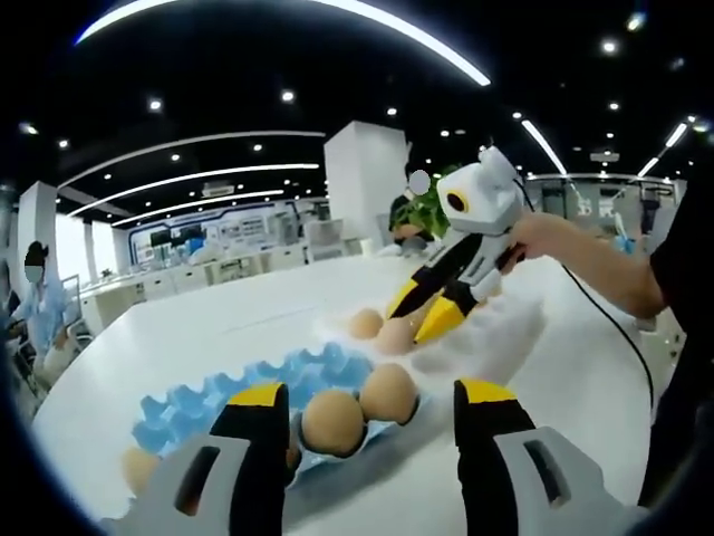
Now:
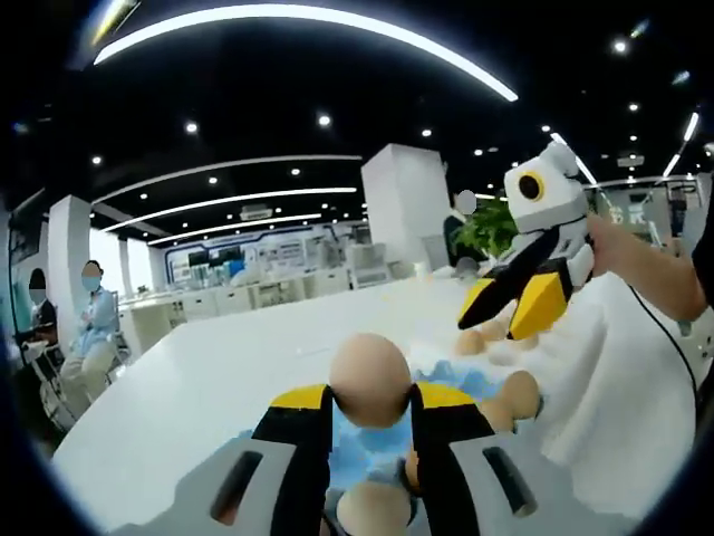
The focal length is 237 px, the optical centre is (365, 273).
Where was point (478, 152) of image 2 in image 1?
[444, 133]
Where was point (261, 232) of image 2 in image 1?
[223, 209]
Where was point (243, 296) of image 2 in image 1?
[200, 274]
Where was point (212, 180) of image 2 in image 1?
[175, 157]
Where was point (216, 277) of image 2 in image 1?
[179, 256]
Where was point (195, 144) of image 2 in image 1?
[159, 121]
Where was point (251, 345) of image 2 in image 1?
[187, 322]
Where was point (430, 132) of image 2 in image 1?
[395, 111]
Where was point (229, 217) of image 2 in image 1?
[191, 194]
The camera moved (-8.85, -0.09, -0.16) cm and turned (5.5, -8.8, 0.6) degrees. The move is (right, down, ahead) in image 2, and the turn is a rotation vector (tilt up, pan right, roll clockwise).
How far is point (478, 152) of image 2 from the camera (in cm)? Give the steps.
Same point in image 1: (444, 133)
Lens distortion: too large to triangulate
Depth ≈ 372.3 cm
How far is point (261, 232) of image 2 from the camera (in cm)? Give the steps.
Same point in image 1: (223, 209)
Lens distortion: too large to triangulate
Depth ≈ 541.8 cm
